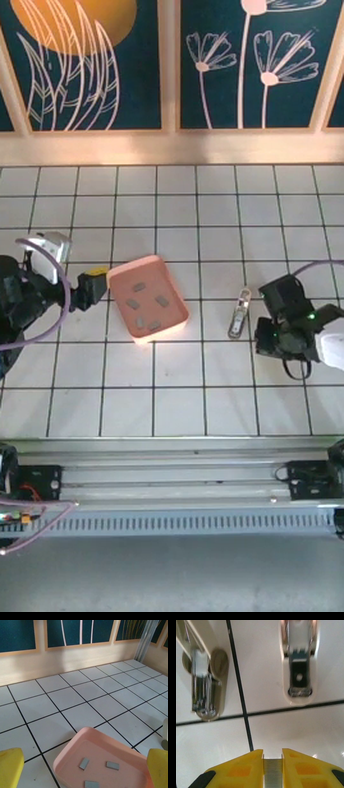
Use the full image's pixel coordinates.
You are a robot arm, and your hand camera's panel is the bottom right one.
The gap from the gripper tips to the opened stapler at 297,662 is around 0.07 meters.
